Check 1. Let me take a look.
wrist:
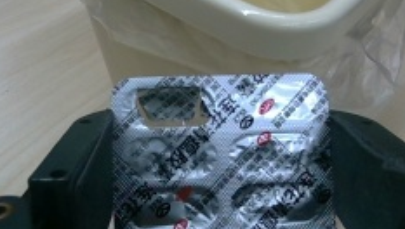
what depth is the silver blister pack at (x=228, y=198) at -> 95 mm.
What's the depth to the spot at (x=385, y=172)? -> 76 mm.
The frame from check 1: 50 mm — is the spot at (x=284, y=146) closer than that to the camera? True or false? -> False.
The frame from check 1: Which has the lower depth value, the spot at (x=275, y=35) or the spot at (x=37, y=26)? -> The spot at (x=275, y=35).
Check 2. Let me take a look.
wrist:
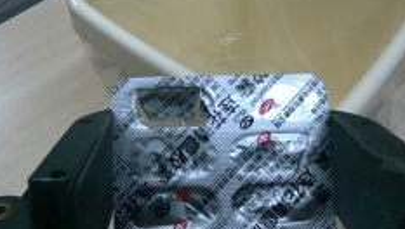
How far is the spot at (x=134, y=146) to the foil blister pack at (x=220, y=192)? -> 25 mm.
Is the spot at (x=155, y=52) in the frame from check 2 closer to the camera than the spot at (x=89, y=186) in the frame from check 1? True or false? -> False.
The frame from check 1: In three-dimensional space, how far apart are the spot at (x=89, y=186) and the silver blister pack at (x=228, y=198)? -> 35 mm.
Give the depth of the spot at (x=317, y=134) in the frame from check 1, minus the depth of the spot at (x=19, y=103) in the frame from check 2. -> -252 mm.
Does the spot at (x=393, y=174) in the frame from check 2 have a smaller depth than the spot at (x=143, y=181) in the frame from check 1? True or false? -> True.
